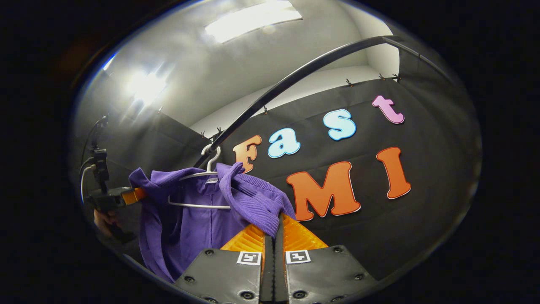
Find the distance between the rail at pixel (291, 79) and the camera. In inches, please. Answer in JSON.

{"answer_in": 7.1}

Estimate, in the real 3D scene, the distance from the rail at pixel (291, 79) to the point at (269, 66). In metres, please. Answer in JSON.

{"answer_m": 2.050}

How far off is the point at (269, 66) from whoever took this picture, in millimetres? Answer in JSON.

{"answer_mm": 1664}

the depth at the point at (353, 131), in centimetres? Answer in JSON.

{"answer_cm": 70.4}

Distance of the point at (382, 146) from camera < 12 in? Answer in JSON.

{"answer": false}

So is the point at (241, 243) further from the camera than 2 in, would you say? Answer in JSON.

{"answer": true}

